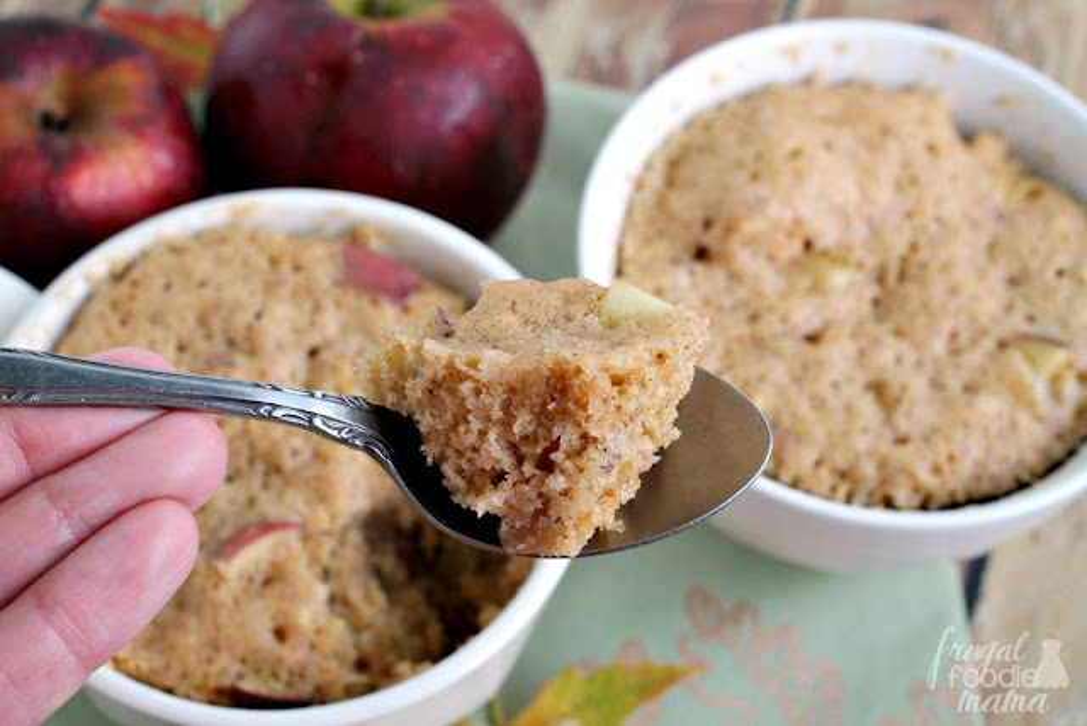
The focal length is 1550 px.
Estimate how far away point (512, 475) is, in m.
0.19
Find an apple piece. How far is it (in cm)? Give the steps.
Location: (250, 544)
Endpoints: (216, 565), (296, 521)
Span in the image = √((296 − 216)² + (565 − 521)²) = 91 px
Physical span ≈ 1.3 cm
Distance from the camera = focal length × physical span / span in the image = 1550 × 1.3 / 91 = 22.1 cm
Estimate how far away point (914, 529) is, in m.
0.23
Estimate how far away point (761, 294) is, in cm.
25.7
